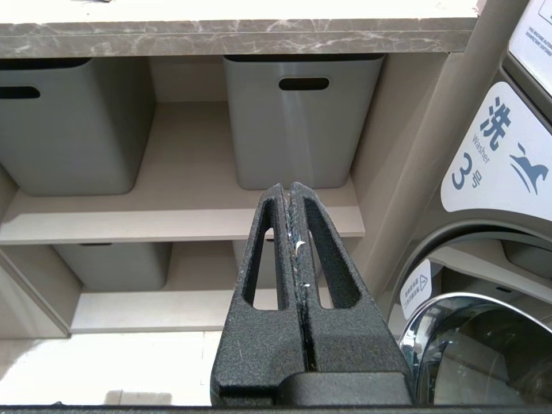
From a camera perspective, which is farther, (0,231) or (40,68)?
(0,231)

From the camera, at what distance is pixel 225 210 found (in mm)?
753

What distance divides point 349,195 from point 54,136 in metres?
0.562

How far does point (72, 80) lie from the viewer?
1.794ft

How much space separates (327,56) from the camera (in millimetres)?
571

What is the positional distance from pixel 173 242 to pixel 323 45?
2.966 feet

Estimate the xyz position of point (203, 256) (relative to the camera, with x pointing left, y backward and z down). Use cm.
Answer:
(22.5, -114.2, 15.1)

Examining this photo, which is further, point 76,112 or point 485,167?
point 76,112

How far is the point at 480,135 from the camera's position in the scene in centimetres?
36.2

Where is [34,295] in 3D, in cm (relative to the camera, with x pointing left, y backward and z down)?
(55.0, -82.4, 20.1)

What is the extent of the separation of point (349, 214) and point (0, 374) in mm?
970

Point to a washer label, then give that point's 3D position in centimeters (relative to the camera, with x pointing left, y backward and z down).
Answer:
(511, 157), at (-19.4, -32.1, -4.1)

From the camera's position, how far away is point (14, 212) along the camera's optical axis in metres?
0.721

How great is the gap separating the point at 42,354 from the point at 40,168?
0.577 meters

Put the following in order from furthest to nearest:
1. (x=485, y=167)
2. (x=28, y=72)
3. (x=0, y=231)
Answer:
(x=0, y=231)
(x=28, y=72)
(x=485, y=167)

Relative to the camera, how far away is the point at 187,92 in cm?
95.9

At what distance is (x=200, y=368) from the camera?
0.966 metres

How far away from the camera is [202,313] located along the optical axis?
3.377 feet
